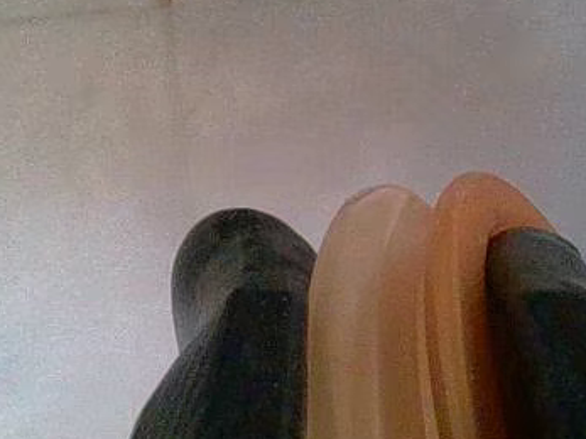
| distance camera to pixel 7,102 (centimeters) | 69.2 |
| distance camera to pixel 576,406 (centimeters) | 5.9 |
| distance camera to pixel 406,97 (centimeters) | 67.4 |
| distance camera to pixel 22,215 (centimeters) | 68.9 |
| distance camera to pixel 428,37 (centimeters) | 67.6 |
